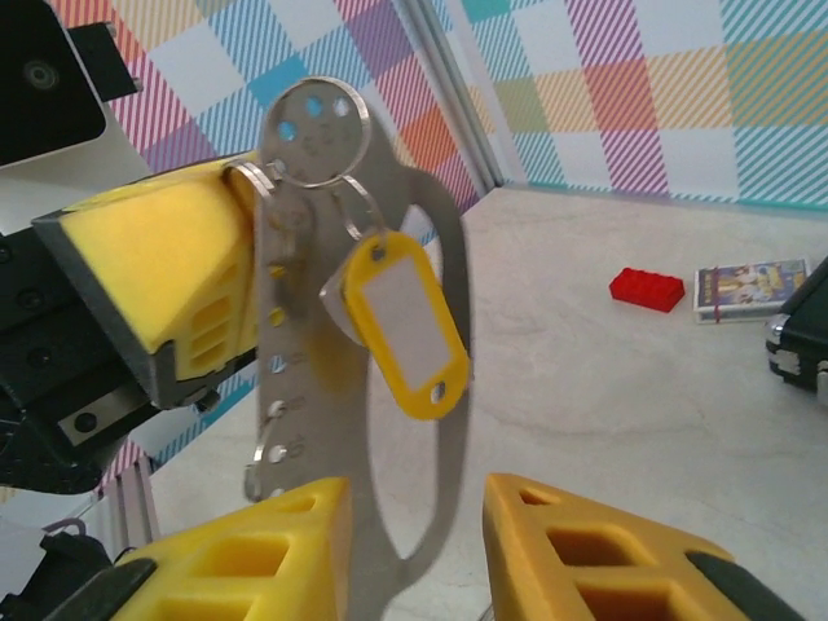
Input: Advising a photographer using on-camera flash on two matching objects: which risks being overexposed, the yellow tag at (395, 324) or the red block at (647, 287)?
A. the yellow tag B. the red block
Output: A.
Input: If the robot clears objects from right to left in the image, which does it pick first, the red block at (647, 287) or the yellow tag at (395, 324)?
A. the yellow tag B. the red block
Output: B.
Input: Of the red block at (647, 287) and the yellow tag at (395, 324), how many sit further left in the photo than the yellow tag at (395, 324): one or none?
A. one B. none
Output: B.
